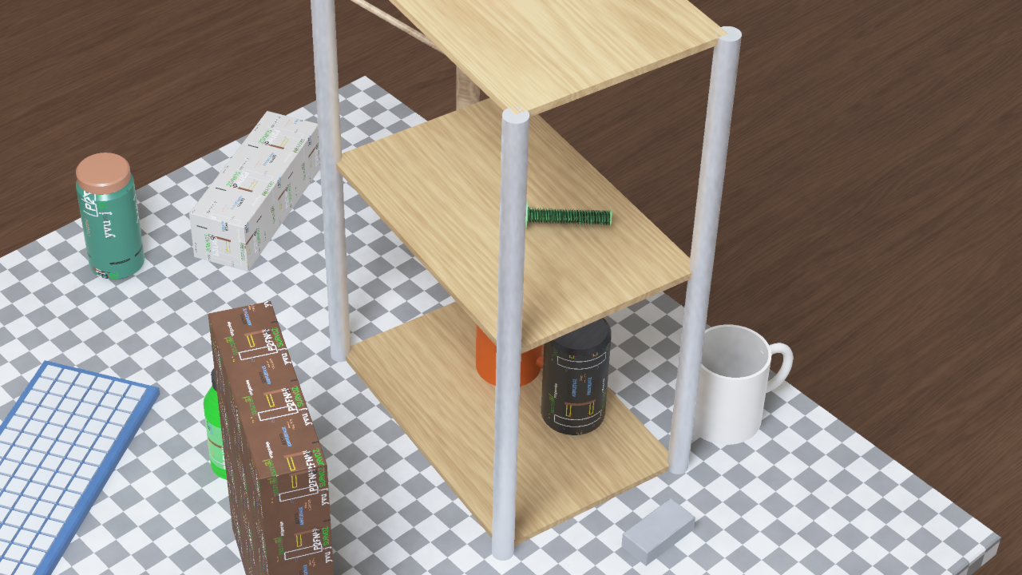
Measure longest side of the mug @ (x=735, y=398).
A: 0.12 metres
B: 0.19 metres
Answer:
A
To grasp the jar, what opening width is needed?
A: 0.06 metres
B: 0.21 metres
C: 0.14 metres
D: 0.09 metres
Answer:
A
Does the box @ (x=255, y=191) surpass 0.2 metres in width?
A: No
B: Yes
Answer:
A
Estimate the actual length of the jar.
A: 0.39 metres
B: 0.14 metres
C: 0.24 metres
D: 0.64 metres
Answer:
B
